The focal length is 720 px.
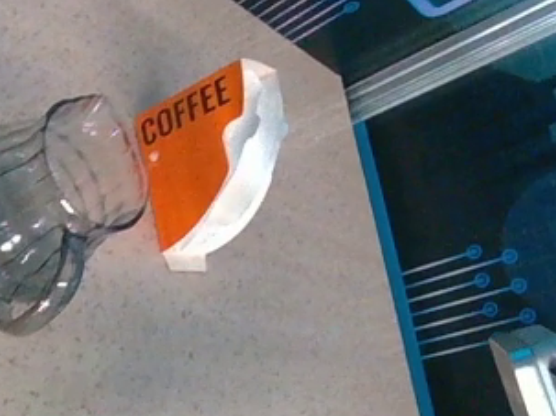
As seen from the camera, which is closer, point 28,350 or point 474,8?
point 28,350

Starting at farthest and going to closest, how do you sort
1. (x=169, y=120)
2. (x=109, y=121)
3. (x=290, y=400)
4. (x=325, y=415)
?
1. (x=325, y=415)
2. (x=290, y=400)
3. (x=169, y=120)
4. (x=109, y=121)

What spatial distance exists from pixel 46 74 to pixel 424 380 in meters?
0.599

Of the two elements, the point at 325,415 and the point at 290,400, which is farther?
the point at 325,415

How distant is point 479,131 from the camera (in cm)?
93.6

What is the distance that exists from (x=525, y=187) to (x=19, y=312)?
690mm

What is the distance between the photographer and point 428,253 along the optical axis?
0.938m

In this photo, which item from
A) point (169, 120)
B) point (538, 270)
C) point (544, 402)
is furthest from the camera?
point (538, 270)

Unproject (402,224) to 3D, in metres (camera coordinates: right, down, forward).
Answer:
(0.162, 0.022, 0.968)

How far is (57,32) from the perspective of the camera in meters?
0.531

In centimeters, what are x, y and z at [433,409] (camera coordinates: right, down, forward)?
(18.6, 24.4, 88.0)

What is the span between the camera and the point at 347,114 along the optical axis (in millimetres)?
965

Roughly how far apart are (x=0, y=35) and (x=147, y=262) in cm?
19.2

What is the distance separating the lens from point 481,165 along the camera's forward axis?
0.924m

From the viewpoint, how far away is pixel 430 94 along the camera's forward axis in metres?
0.988

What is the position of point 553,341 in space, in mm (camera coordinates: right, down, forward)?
(109, 54, 296)

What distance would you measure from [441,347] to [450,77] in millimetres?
349

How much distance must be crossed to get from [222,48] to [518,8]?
1.304 feet

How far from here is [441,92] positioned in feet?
3.208

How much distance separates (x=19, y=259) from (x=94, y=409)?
0.126 meters

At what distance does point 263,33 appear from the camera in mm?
836

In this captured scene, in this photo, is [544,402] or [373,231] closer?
[544,402]

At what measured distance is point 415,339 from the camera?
0.903 m
